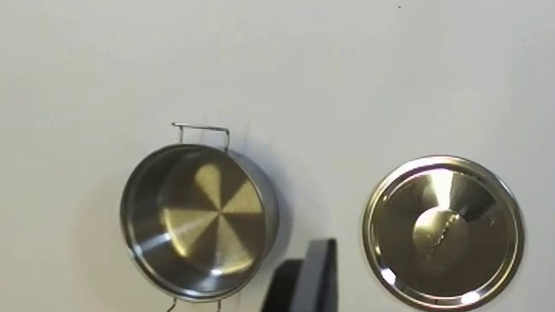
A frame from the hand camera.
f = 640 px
Of point (14, 139) and point (313, 46), is the latter farther from the camera? Answer: no
What's the camera's distance to point (210, 121)? Round it. Answer: 17 inches
How far into the scene is point (483, 32), counting from the camera? Round it. Answer: 14 inches
